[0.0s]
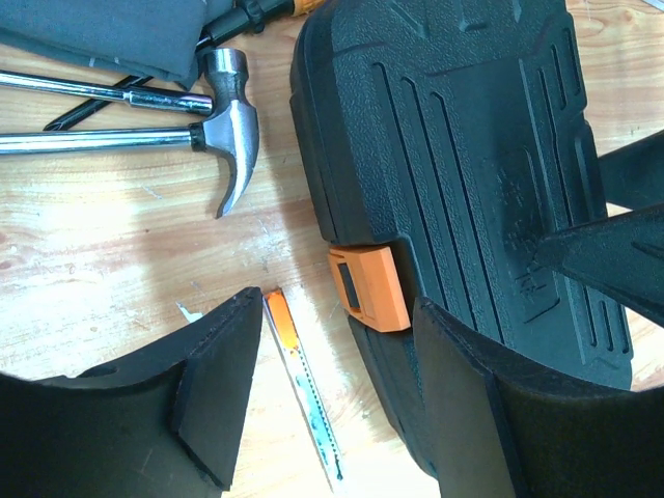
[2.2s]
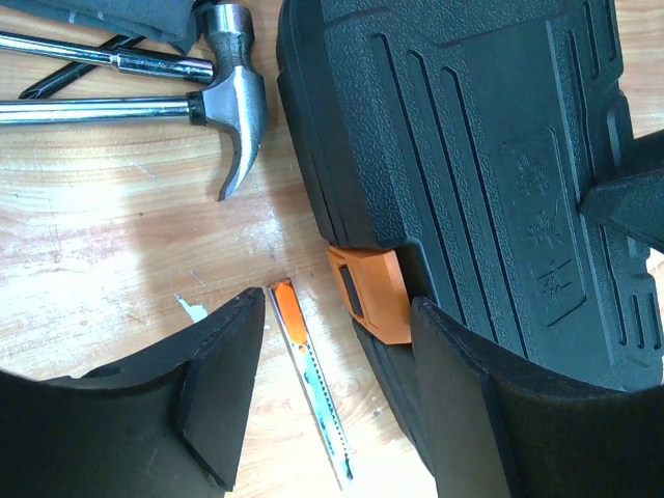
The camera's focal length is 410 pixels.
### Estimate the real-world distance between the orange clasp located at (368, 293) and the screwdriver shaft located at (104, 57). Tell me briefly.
It's about 0.127 m.

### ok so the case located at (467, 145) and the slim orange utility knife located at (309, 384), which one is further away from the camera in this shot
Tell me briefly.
It would be the slim orange utility knife.

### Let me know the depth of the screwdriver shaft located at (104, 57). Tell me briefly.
Its depth is about 0.144 m.

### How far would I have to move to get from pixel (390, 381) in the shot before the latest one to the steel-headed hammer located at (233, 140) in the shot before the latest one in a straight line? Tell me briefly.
approx 0.127 m

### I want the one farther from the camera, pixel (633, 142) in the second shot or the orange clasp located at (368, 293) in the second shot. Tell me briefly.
The more distant is pixel (633, 142) in the second shot.

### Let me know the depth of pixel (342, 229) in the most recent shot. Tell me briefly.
Close to 0.144 m.

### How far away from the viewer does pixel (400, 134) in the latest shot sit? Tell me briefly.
Roughly 0.131 m.

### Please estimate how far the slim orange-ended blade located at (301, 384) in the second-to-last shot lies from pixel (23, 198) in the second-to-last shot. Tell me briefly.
Estimated: 0.151 m.

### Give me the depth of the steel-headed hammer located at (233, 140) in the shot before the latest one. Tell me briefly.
Looks like 0.180 m.

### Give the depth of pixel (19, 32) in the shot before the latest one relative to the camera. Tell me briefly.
It's about 0.141 m away.

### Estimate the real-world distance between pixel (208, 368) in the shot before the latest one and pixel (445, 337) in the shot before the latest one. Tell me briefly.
0.058 m or so.

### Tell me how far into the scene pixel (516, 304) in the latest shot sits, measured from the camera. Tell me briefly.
Looks like 0.156 m.

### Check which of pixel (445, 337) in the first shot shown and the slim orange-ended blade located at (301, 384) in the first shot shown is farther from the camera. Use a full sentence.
The more distant is the slim orange-ended blade located at (301, 384) in the first shot shown.

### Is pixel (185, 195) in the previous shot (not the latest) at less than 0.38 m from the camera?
yes

